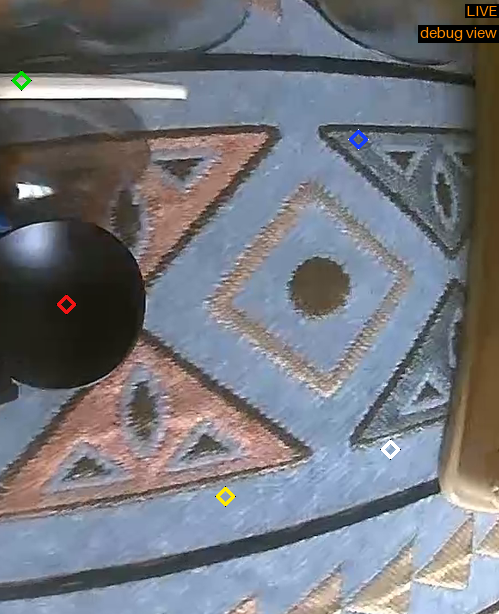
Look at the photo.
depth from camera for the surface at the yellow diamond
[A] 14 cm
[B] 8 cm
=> A
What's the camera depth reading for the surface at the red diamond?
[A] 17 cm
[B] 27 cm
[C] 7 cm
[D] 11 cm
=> D
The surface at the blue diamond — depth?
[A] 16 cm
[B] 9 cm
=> A
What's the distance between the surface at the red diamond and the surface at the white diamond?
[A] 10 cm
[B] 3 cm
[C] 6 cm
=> A
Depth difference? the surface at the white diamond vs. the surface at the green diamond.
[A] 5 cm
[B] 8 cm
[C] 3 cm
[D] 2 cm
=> C
